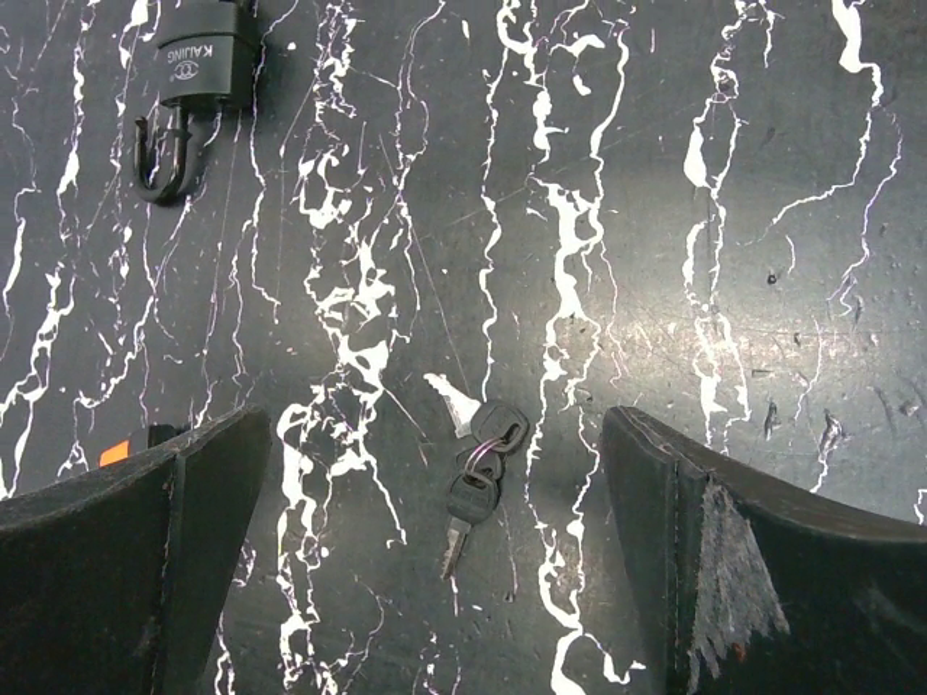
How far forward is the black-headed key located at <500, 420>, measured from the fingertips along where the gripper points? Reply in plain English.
About 2.2 inches.
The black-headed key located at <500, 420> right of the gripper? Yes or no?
yes
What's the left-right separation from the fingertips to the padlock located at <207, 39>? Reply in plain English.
Maybe 4.8 inches to the left.
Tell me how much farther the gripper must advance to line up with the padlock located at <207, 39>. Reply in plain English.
9.3 inches.
